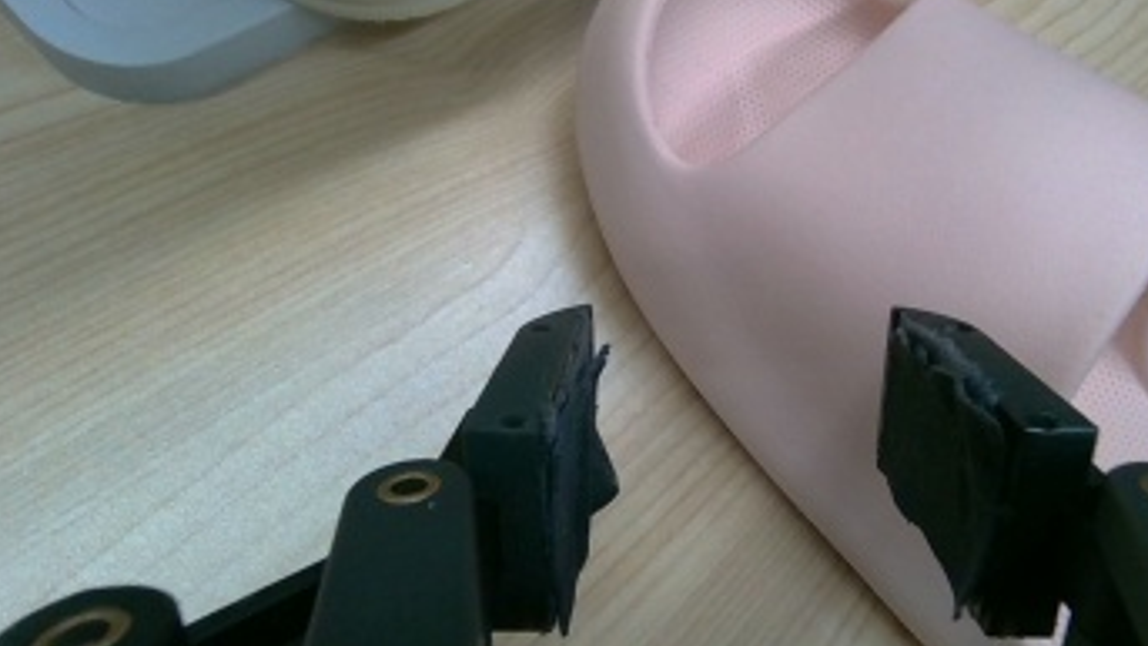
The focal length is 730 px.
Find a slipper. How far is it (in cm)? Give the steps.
Pixel: (855, 158)
Endpoints: (750, 454), (1137, 99)
Span in the image = √((1137 − 750)² + (454 − 99)²) = 525 px
Physical span ≈ 10.9 cm
Distance from the camera = focal length × physical span / span in the image = 730 × 10.9 / 525 = 15.2 cm
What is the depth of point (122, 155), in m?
0.155
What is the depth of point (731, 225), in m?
0.151
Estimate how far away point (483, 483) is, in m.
0.075
